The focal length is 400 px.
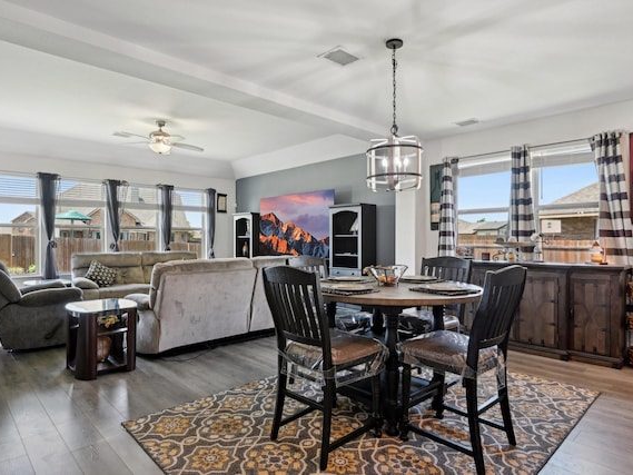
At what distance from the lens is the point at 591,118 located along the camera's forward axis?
425 centimetres

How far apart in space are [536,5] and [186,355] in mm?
4019

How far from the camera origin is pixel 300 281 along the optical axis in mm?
2025

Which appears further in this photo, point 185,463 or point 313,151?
point 313,151

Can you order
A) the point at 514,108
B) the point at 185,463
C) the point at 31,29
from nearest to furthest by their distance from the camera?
the point at 185,463
the point at 31,29
the point at 514,108

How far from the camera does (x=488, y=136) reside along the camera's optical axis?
506 cm

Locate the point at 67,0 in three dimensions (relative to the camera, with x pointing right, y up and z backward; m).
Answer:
(-1.48, 1.41, -2.35)

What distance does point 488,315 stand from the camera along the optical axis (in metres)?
2.03

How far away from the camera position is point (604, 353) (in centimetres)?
378

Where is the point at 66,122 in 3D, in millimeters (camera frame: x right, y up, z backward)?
(-3510, 1606, -5537)

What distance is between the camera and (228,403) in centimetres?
285

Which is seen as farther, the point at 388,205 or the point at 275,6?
the point at 388,205

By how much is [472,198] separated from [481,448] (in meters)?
3.89

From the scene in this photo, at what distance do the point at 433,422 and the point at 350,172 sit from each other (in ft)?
14.8

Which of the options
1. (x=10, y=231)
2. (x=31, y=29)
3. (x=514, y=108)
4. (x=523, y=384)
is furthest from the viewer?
(x=10, y=231)

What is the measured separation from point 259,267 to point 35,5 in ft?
9.44

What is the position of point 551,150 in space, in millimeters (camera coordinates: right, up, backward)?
(2676, 990, -4547)

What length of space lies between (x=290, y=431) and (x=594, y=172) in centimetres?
413

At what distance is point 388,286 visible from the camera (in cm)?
280

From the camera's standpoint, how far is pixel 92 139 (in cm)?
655

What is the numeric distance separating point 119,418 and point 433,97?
3.83 meters

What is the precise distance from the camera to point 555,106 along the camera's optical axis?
4.19m

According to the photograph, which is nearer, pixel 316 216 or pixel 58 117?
pixel 58 117
